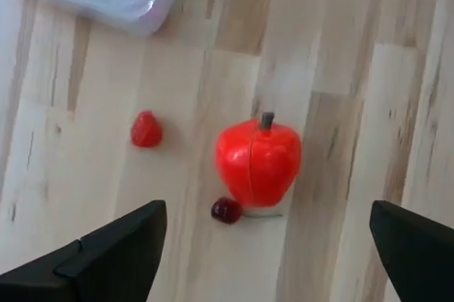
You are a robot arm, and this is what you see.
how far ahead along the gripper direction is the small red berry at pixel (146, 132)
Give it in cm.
12.2 cm.
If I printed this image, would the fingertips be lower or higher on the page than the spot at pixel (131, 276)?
Higher.
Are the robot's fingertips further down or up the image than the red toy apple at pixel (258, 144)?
Down.
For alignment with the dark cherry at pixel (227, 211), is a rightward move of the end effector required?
No.
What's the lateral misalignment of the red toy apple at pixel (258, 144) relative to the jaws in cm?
Left by 0.3 cm.
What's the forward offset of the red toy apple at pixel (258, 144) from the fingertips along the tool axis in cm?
9.2 cm.
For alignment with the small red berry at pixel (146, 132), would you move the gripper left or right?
Left.
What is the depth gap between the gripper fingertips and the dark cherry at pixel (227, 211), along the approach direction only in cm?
10.8 cm.
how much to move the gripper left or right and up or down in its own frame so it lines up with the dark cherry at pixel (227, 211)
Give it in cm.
Left by 2.5 cm / down by 5.7 cm.
